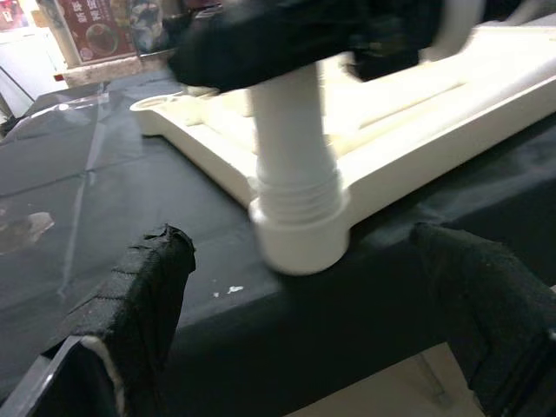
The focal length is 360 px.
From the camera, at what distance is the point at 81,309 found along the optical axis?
64 mm

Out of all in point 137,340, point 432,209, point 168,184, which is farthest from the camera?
point 168,184

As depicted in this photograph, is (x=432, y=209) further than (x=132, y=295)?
Yes

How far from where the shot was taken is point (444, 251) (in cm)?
8.8

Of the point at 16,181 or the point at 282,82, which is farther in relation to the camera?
the point at 16,181

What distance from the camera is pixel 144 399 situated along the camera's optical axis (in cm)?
7.0

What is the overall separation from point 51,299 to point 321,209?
17.4cm

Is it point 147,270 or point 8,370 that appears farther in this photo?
point 8,370

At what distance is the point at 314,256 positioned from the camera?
187 mm

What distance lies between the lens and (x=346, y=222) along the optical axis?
0.191m

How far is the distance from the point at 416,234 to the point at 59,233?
0.911 feet

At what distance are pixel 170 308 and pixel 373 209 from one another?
151 millimetres

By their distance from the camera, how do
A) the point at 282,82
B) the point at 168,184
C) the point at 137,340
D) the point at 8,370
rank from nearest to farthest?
the point at 137,340, the point at 282,82, the point at 8,370, the point at 168,184

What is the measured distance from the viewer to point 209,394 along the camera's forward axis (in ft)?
0.596

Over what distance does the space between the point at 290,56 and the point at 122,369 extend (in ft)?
0.333

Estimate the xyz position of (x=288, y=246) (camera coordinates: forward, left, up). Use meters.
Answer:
(0.181, -0.004, -0.019)

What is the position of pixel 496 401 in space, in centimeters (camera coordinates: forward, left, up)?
(6.7, -4.2, -3.7)

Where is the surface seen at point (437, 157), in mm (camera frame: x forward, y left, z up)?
(219, -98, 32)

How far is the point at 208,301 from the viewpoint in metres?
0.190

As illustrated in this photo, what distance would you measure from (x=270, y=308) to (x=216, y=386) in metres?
0.049

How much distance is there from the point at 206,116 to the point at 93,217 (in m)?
0.187

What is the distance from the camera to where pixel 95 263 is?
23.6 centimetres

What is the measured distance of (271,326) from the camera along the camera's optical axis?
0.590ft
